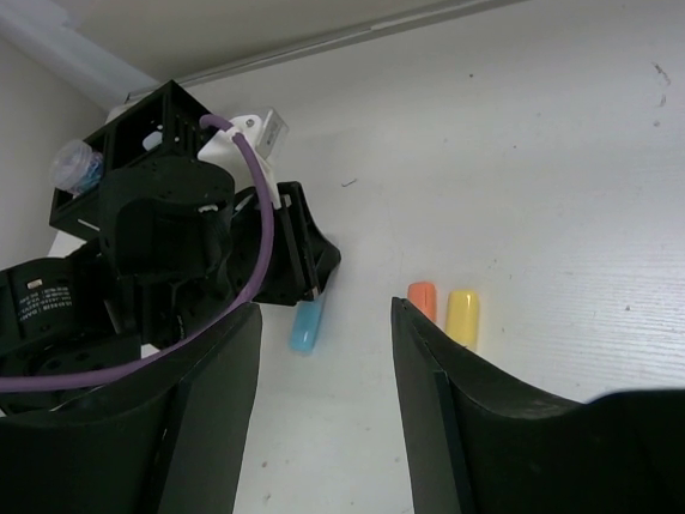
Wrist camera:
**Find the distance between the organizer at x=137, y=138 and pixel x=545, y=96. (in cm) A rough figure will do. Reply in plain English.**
Straight line: 44 centimeters.

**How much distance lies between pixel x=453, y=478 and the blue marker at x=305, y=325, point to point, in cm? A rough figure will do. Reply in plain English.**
Estimated: 38 centimeters.

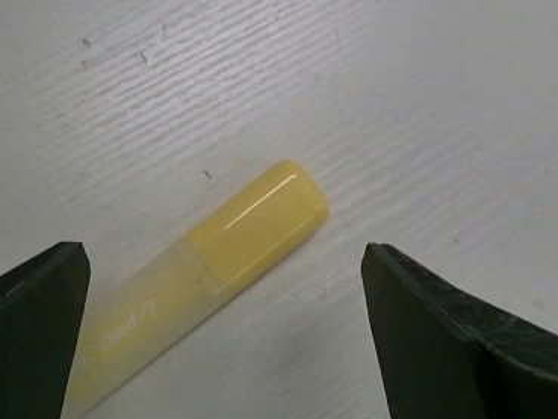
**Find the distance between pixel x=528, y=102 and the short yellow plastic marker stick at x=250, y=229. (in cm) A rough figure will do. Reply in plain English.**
Straight line: 11 centimeters.

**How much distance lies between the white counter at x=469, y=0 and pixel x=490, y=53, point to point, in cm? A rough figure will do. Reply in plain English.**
Estimated: 2 centimeters.

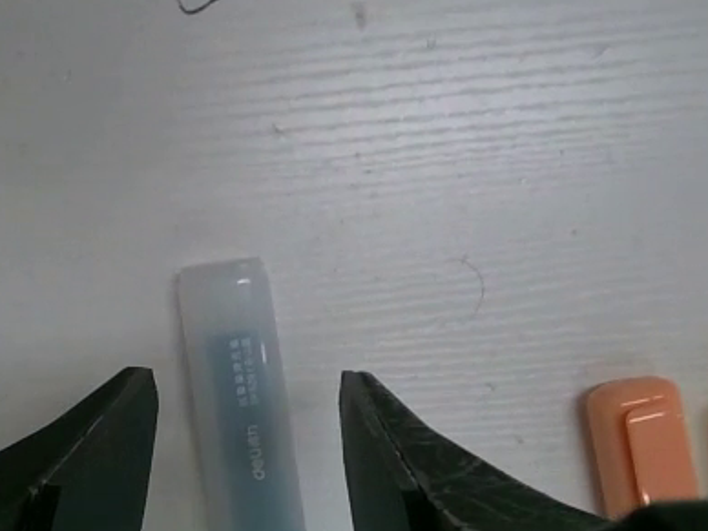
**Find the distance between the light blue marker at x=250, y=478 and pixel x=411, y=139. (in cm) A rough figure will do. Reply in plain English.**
Straight line: 10 centimeters.

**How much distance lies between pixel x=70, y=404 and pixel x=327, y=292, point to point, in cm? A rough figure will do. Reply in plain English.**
Estimated: 7 centimeters.

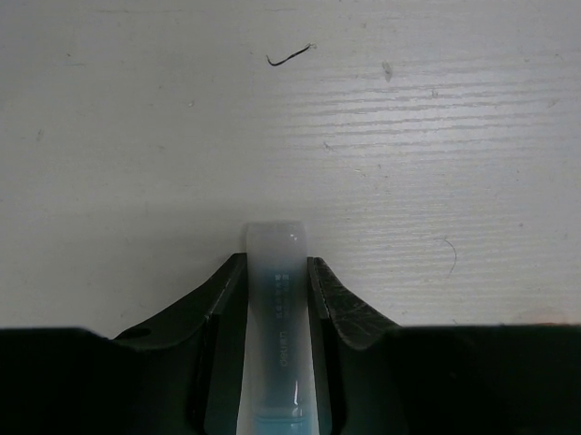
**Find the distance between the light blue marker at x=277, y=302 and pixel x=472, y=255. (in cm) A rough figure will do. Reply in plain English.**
Straight line: 8 centimeters.

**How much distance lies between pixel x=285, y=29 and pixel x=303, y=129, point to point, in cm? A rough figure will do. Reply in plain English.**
Estimated: 4 centimeters.

